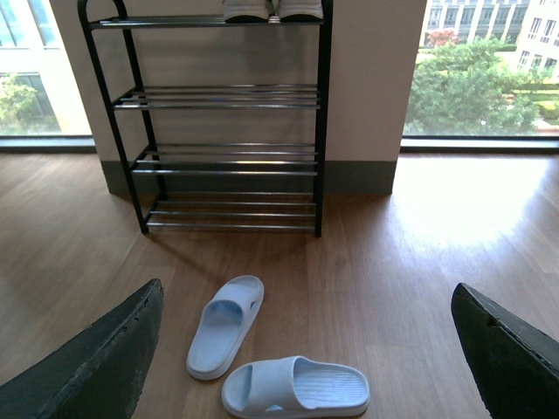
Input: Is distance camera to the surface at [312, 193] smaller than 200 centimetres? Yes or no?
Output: yes
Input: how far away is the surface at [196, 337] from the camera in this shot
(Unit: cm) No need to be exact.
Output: It's about 68 centimetres away.
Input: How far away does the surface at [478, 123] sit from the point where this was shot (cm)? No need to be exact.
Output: Roughly 144 centimetres.
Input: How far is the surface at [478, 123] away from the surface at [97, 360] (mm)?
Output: My estimate is 1673 millimetres.
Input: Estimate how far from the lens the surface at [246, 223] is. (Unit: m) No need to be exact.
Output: I'd estimate 1.03 metres.
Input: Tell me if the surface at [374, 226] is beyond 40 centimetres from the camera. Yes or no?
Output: yes
